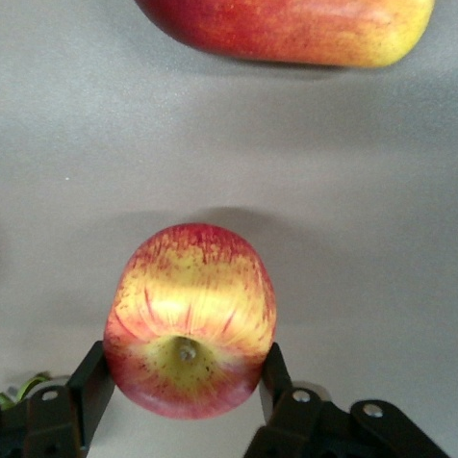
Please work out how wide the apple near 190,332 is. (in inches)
2.3 inches

